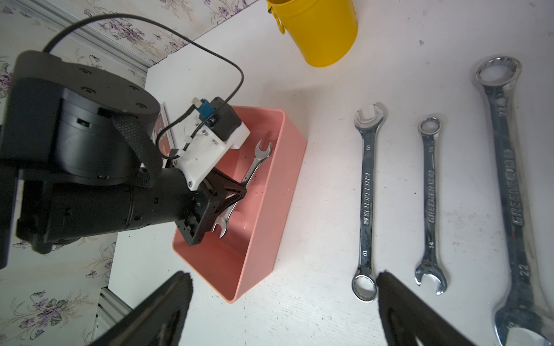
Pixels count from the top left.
Input: Which is nearest the camera out of point (357, 283) and point (442, 289)? Answer in JSON.
Output: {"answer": "point (442, 289)"}
Input: Relative to point (65, 134), how far back does point (278, 92) sit in cm? Answer in JSON.
Output: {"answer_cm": 23.6}
Input: the depth at point (503, 259) in cm? Answer in JSON.
Output: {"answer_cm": 18.1}
Input: Estimate how far from the lens point (294, 133) is. (in cm) Answer in JSON.
Output: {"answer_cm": 26.7}
Input: Please tell me the depth of point (506, 86) as seen from the camera. (in cm) Answer in JSON.
Output: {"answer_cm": 19.7}
